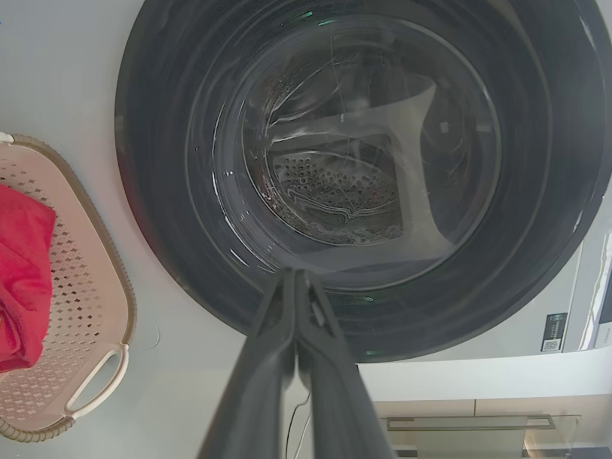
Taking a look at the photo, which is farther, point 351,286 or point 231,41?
point 351,286

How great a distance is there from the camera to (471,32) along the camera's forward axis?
0.312 meters

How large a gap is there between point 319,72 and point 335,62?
0.019 m

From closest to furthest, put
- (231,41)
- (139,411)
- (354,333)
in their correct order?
(231,41)
(354,333)
(139,411)

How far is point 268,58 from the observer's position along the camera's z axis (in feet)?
1.134

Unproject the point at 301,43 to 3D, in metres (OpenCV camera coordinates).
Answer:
(-0.004, -0.177, 0.341)

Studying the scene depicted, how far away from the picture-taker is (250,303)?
0.415 m

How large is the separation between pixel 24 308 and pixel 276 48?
335 mm

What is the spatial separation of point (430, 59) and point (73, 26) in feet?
1.102

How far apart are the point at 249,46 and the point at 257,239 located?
0.206 m

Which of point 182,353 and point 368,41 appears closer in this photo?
point 368,41

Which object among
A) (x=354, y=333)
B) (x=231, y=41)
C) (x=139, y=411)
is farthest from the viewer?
(x=139, y=411)

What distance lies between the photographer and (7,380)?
389mm

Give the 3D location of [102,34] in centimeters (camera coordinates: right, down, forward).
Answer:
(-18.9, -18.1, 31.9)

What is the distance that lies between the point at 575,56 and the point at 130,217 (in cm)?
45.8

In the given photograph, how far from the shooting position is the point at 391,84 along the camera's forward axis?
36.6cm

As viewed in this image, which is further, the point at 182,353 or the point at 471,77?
the point at 182,353

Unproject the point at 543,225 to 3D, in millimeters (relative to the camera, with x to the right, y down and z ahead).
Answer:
(226, -3, 355)

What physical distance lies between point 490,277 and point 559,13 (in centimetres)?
24.4

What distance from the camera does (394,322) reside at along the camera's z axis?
1.374 ft

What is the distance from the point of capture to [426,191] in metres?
0.409

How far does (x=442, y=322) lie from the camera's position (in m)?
0.409

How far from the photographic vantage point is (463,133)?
36.9 centimetres
